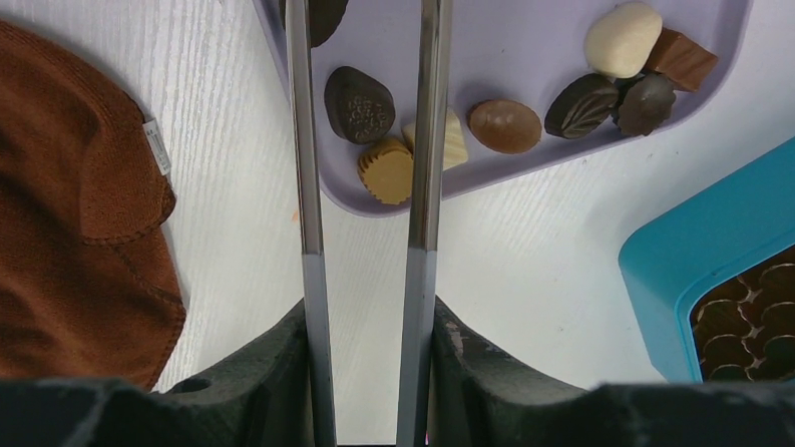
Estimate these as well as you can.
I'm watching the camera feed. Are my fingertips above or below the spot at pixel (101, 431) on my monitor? above
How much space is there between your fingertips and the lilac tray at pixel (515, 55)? 0.138m
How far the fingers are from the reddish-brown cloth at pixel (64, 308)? 0.150m
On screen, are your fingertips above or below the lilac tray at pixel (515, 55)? below
